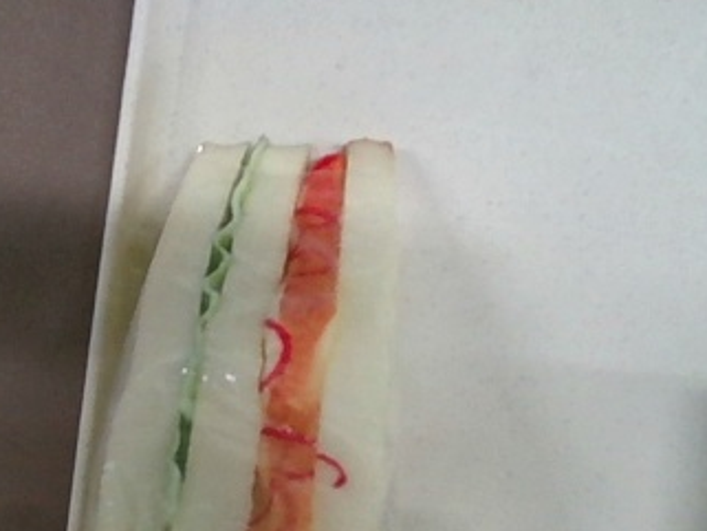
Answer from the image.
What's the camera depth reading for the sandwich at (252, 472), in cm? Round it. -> 13
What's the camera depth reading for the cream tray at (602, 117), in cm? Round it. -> 21
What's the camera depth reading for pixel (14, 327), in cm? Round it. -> 21
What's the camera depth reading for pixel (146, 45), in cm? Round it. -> 21
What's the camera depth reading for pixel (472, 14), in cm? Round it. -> 21
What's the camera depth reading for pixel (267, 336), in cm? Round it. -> 14
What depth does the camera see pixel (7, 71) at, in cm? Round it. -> 21
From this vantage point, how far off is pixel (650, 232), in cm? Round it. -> 21
